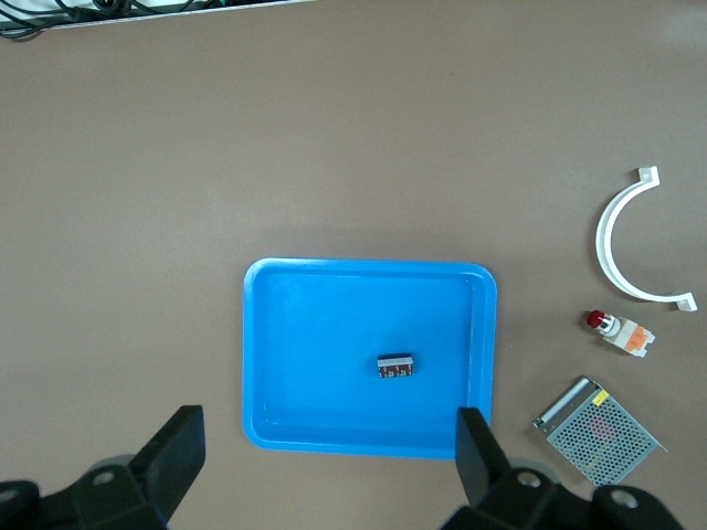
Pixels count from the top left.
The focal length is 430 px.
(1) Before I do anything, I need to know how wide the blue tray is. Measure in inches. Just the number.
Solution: 13.0
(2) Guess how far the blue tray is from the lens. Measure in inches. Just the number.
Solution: 23.5
